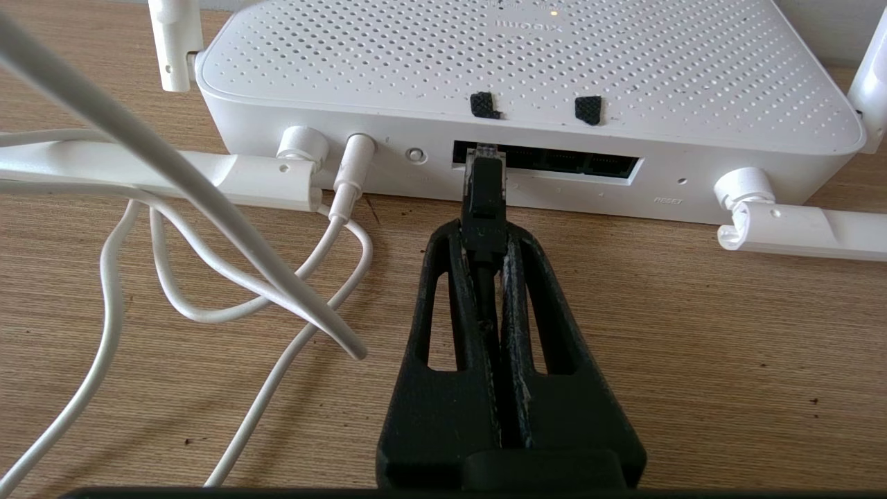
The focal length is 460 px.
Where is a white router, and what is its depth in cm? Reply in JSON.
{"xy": [527, 63], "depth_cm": 13.5}
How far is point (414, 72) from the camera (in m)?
0.130
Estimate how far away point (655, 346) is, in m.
0.120
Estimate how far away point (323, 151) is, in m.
0.128
